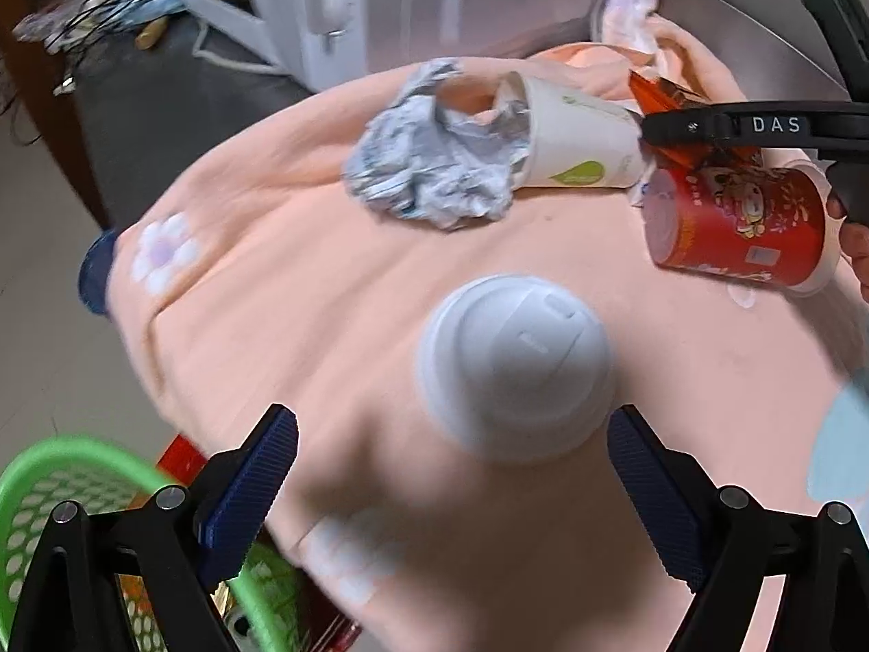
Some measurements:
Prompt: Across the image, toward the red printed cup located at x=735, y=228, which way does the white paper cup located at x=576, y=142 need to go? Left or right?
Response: Right

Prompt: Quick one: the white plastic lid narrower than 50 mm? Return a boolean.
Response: False

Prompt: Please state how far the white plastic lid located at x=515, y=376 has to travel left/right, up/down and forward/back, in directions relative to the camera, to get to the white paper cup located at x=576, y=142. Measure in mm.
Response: 39 mm right, 113 mm up and 35 mm forward

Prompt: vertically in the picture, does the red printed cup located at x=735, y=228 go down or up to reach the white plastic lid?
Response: Down

